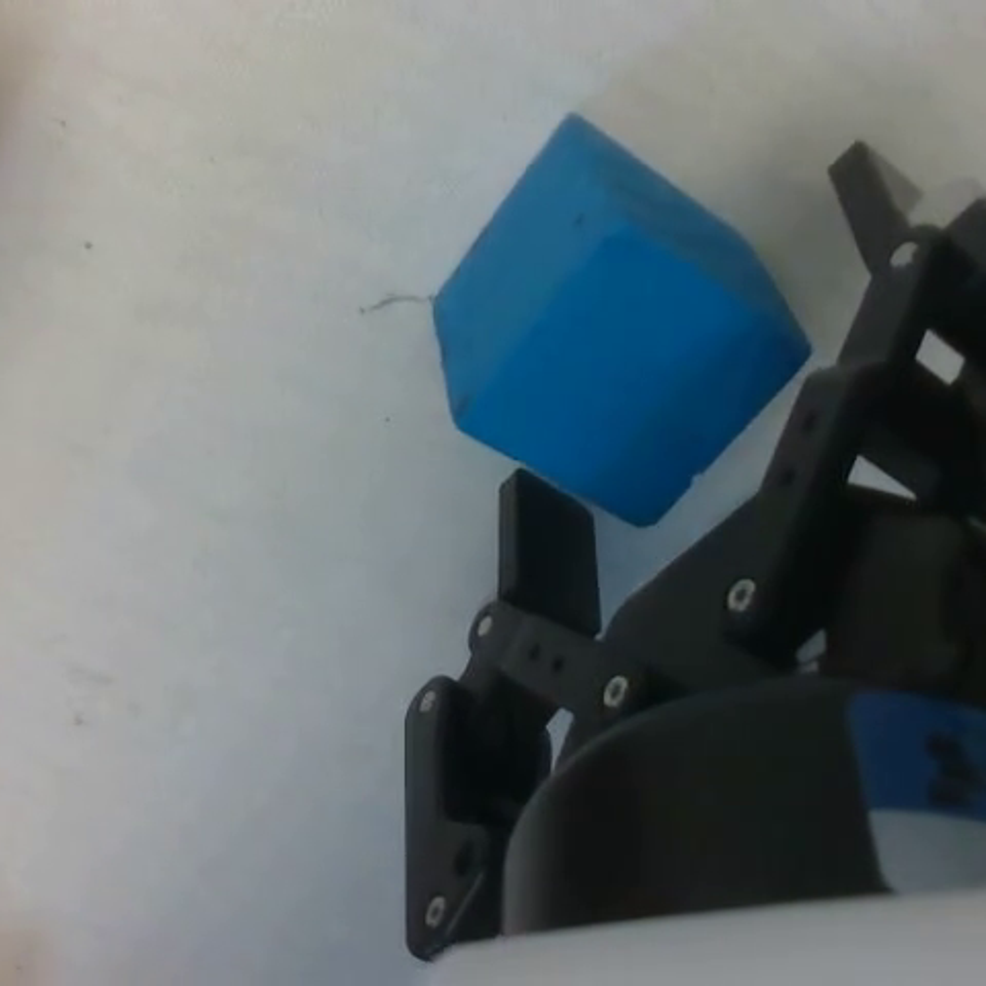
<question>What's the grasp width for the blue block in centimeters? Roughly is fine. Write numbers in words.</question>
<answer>Seven centimetres.</answer>
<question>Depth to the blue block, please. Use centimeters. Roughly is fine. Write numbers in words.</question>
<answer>Twenty-two centimetres.</answer>
